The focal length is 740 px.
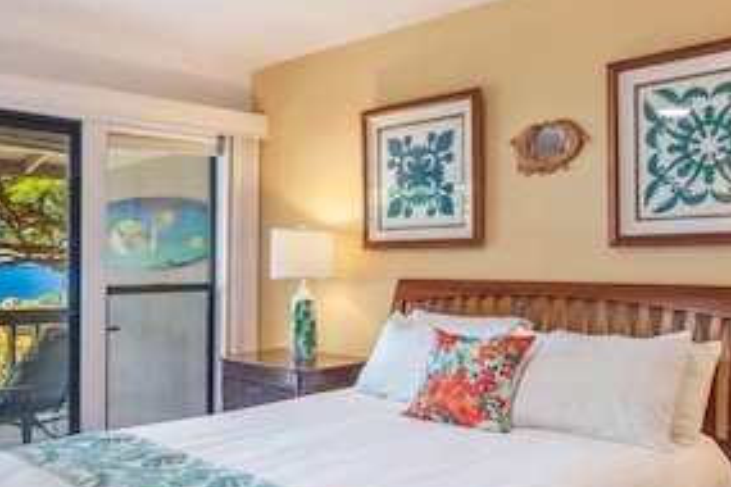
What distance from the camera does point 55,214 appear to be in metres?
3.78

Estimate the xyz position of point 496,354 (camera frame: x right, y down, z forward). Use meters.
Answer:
(0.47, 0.41, 2.74)

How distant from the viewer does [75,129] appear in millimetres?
3777

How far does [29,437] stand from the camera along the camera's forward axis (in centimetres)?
380

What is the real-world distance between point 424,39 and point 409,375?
1757 mm

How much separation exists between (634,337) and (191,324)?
261cm

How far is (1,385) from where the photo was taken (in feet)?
12.1

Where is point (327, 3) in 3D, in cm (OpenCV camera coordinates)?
(-20, -116, 357)

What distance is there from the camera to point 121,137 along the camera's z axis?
160 inches

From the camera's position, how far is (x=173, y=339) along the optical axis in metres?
4.40

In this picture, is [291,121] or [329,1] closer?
[329,1]

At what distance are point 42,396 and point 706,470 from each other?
3.09 m

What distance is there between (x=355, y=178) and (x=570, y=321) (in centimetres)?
148

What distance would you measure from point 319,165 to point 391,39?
2.70 ft

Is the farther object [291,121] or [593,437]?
[291,121]

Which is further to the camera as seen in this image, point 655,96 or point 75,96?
point 75,96

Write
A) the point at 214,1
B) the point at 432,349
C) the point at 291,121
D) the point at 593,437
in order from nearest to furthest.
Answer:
the point at 593,437
the point at 432,349
the point at 214,1
the point at 291,121

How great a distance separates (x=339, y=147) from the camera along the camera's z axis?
4.20 m

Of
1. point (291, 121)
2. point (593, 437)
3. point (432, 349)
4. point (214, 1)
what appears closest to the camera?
point (593, 437)

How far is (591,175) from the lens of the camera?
3217mm

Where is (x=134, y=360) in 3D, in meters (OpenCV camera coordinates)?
(-1.36, 0.69, 4.20)

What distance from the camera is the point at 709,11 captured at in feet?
9.55

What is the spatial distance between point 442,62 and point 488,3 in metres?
0.35
